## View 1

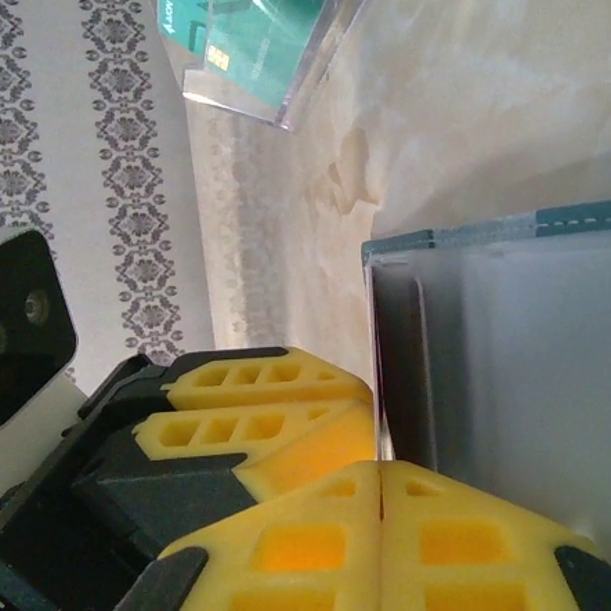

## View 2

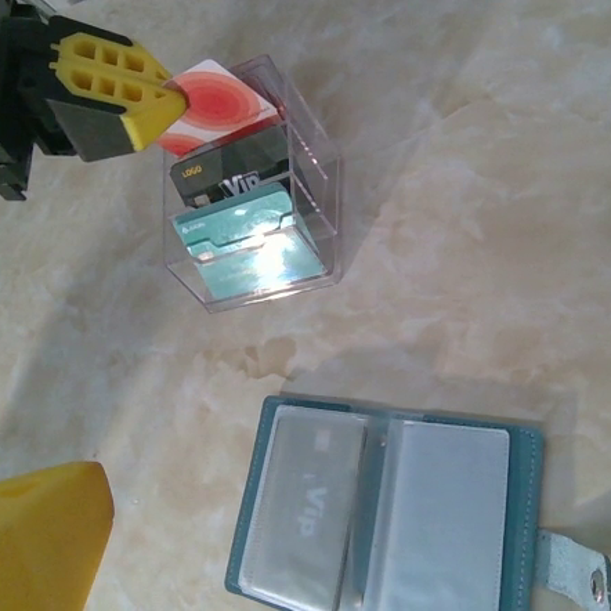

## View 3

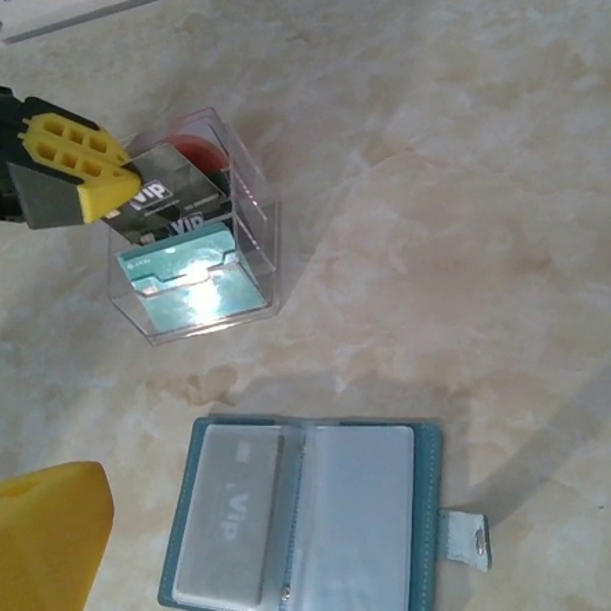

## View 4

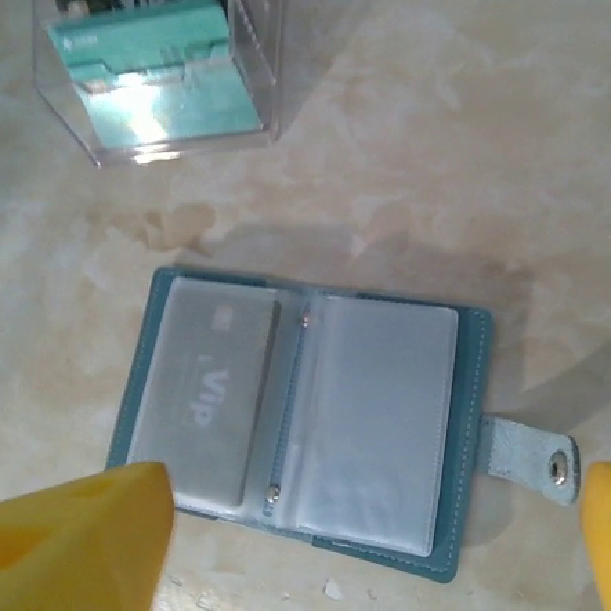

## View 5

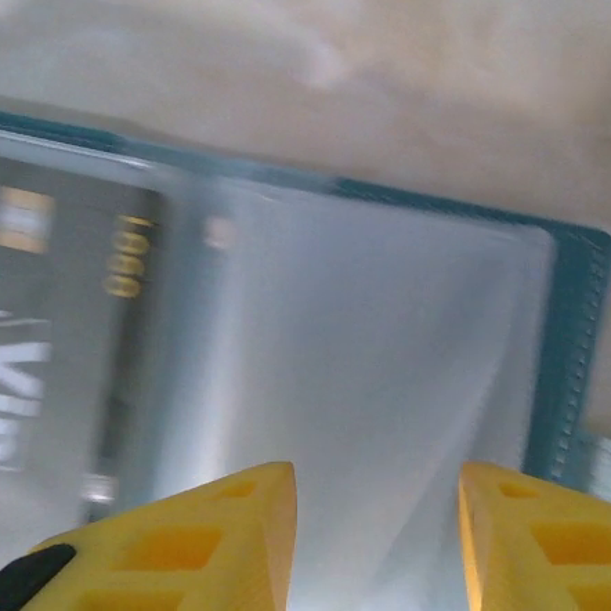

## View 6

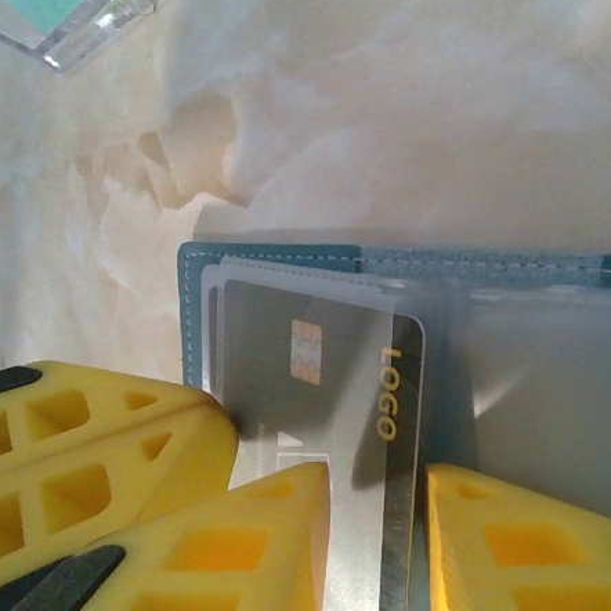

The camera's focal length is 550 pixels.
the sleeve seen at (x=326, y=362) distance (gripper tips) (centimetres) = 2.4
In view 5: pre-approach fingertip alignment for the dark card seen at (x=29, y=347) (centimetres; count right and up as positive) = (-6.5, 1.8)
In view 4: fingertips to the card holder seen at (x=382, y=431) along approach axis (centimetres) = 9.9
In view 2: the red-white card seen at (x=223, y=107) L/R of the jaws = left
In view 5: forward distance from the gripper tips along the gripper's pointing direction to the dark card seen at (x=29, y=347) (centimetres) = 1.7
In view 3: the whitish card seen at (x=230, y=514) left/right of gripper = left
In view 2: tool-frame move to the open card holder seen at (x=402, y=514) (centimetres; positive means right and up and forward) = (1.3, -13.4, 11.2)
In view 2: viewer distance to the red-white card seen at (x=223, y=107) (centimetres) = 31.5
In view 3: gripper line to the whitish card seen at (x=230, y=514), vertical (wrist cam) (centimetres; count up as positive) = -17.2
